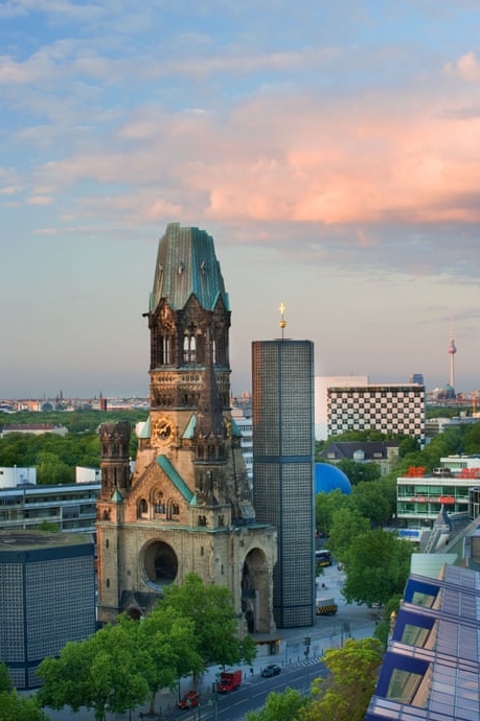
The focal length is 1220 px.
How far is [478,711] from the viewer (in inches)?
1458

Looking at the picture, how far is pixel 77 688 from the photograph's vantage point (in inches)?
2884

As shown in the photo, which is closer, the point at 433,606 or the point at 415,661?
the point at 415,661

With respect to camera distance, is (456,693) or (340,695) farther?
(340,695)

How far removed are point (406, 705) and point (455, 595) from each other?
739 inches

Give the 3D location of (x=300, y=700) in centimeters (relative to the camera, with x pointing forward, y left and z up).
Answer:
(6444, -320, -1794)

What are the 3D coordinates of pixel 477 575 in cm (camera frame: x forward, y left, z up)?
(6237, -1211, -1096)

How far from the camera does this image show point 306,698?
2566 inches

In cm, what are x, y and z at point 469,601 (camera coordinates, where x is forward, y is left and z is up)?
(5403, -1012, -1065)

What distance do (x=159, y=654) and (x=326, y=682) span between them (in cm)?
1675

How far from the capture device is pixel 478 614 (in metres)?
51.5

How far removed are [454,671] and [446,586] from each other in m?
15.3

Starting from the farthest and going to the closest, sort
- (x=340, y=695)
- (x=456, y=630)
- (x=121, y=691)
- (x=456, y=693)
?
1. (x=121, y=691)
2. (x=340, y=695)
3. (x=456, y=630)
4. (x=456, y=693)

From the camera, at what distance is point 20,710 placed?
2591 inches

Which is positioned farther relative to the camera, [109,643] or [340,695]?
[109,643]

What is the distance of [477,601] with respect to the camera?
54531 mm

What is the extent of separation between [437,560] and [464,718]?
125ft

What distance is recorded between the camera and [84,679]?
7431cm

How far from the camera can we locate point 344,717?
56468 millimetres

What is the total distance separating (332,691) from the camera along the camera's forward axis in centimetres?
6059

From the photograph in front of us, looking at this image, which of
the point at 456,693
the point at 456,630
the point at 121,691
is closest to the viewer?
the point at 456,693

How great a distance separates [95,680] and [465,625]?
102 ft

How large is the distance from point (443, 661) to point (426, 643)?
20.1ft
